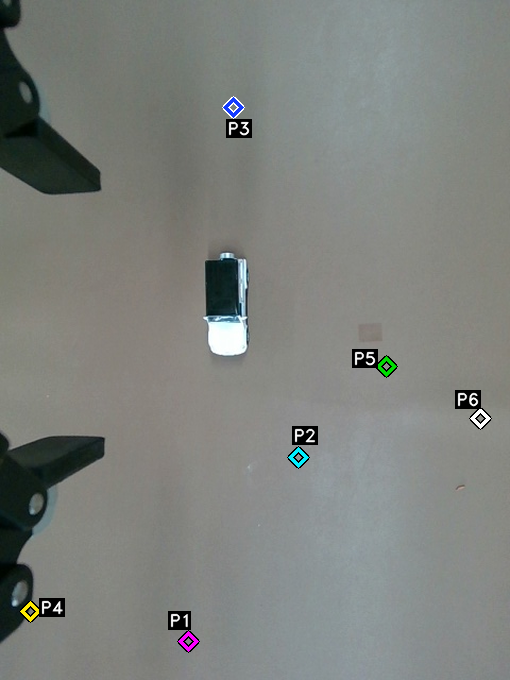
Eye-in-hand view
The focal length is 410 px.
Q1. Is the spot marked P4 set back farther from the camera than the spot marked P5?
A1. Yep.

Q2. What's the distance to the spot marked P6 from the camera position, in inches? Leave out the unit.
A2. 20.1

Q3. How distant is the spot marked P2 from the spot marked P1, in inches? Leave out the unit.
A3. 12.7

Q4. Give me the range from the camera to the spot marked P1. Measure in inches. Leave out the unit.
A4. 23.4

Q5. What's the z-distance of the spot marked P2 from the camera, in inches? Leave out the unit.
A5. 21.8

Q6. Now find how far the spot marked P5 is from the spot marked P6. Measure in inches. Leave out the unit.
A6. 5.2

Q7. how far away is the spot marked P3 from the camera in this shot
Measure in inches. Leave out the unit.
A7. 21.7

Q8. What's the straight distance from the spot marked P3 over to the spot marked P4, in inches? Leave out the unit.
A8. 31.9

